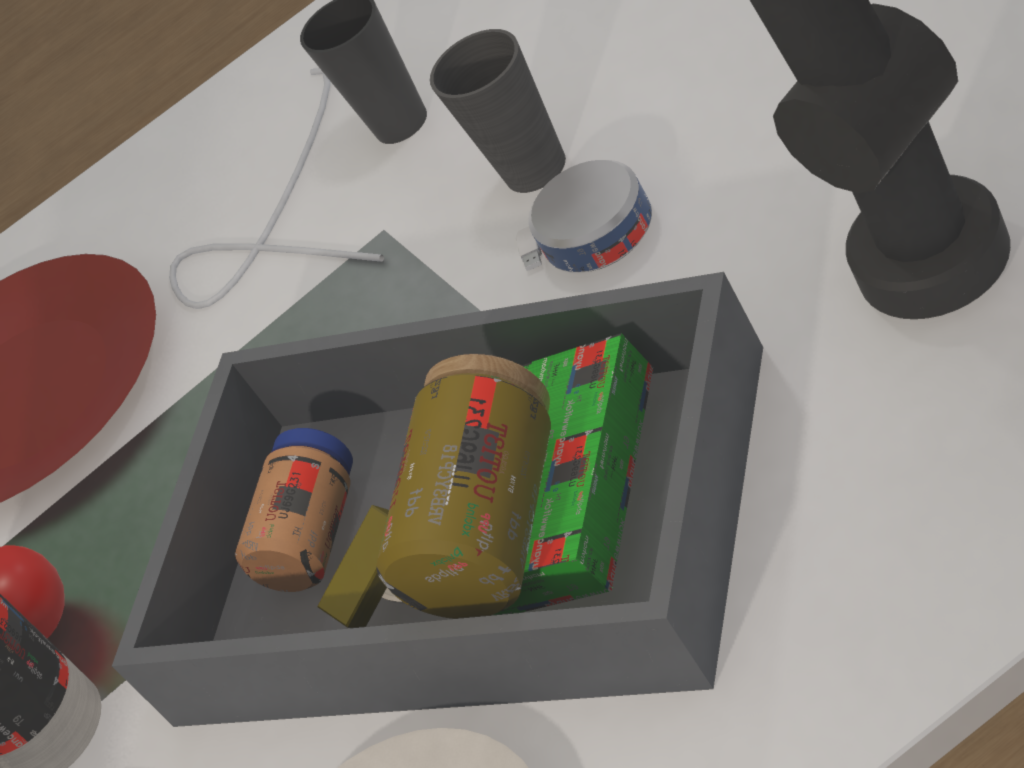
how far away is the USB stick seen at (528,249) from the camera in this shot

The distance between the lens and the USB stick seen at (528,249) is 1.51 m.

Say how far pixel (462,56) is from the USB stick seen at (528,249).

Pixel (462,56) and the USB stick seen at (528,249) are 0.16 m apart.

What depth does the camera see the can seen at (590,216) at?

Along the camera's viewing axis, the can seen at (590,216) is 1.46 m out.

Checking: how far is pixel (202,349) from my camera right now?

Measured from the camera, pixel (202,349) is 1.61 m away.

How far back from the lens is the cup seen at (500,107)?

Along the camera's viewing axis, the cup seen at (500,107) is 1.50 m out.

